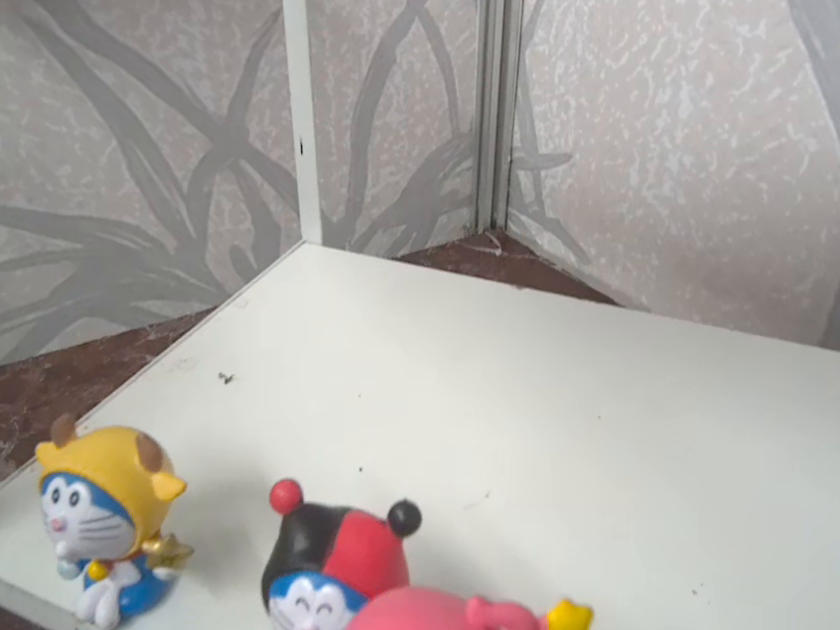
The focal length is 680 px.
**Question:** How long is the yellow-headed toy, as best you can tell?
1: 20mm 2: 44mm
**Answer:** 2

